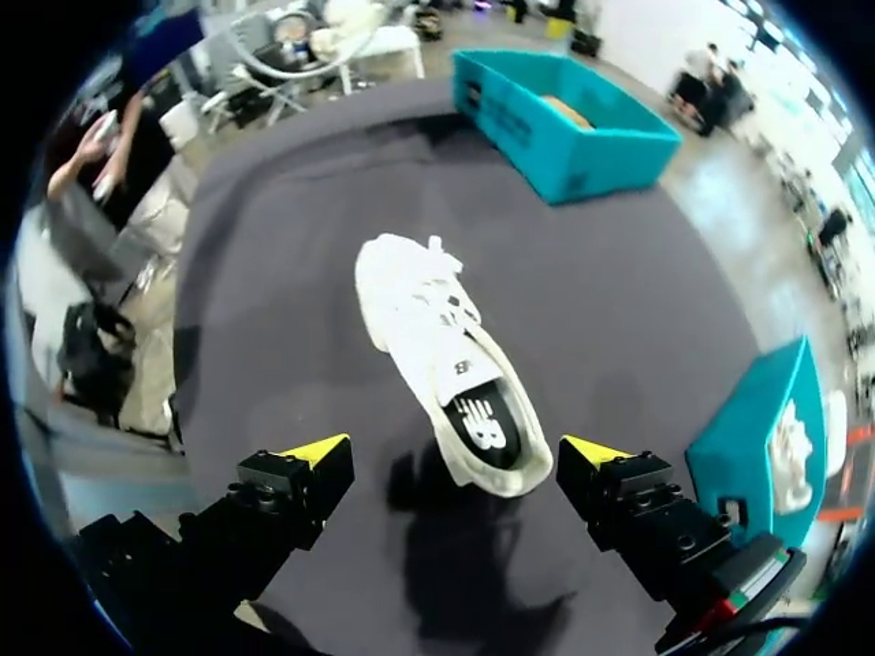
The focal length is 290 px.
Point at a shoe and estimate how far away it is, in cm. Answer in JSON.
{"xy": [420, 317], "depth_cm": 23.0}
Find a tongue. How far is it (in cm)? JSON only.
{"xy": [466, 368], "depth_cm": 20.1}
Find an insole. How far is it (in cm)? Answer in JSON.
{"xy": [479, 413], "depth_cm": 25.6}
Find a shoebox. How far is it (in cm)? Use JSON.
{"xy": [581, 140], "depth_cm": 26.9}
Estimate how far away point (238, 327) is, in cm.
31.2
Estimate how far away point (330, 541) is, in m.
0.24
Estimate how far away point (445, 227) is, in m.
0.37
